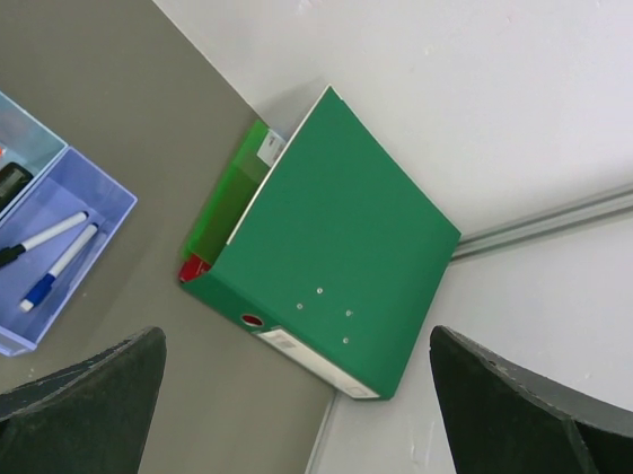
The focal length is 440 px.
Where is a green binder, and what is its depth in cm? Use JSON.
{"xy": [328, 268], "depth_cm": 54.7}
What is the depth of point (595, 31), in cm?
44.3
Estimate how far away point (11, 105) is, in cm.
37.0
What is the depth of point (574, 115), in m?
0.511
